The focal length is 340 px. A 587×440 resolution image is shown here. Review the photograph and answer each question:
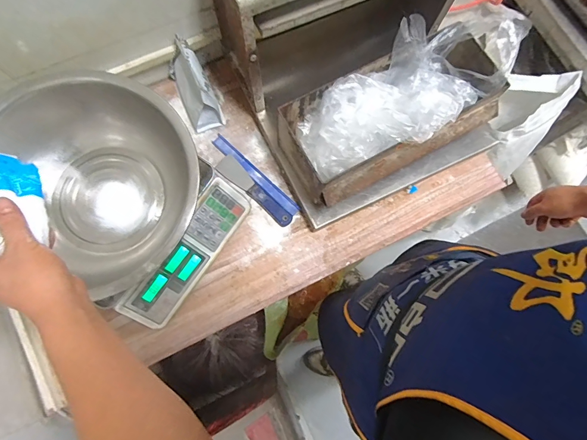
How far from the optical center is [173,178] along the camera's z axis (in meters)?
0.670

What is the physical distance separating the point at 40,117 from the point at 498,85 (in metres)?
0.857

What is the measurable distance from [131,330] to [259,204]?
1.232 ft

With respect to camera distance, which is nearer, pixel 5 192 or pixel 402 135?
pixel 5 192

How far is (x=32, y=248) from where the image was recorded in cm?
34.9

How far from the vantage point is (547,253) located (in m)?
0.285

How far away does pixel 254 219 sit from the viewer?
2.548 feet

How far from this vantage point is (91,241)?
0.654m

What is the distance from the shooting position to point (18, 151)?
62.2cm

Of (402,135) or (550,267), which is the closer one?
(550,267)

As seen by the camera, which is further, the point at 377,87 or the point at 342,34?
the point at 342,34

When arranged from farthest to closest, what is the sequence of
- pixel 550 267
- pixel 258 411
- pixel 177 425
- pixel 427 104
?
1. pixel 258 411
2. pixel 427 104
3. pixel 177 425
4. pixel 550 267

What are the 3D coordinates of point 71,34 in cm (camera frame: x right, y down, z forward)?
(-43.0, -35.9, 66.5)

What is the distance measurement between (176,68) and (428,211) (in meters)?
0.682

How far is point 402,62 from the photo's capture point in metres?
0.701

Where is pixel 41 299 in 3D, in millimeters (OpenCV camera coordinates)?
(-241, 77, 329)

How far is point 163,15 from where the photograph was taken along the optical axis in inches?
27.75

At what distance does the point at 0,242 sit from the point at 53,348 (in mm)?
134

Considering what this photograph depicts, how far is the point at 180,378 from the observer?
4.103ft

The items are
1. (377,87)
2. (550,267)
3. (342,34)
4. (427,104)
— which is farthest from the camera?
(342,34)

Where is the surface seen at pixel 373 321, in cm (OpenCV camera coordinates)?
(10.9, 13.9, 46.7)

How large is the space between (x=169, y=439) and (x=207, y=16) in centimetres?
78.8

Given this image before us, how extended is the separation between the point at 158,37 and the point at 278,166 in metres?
0.375
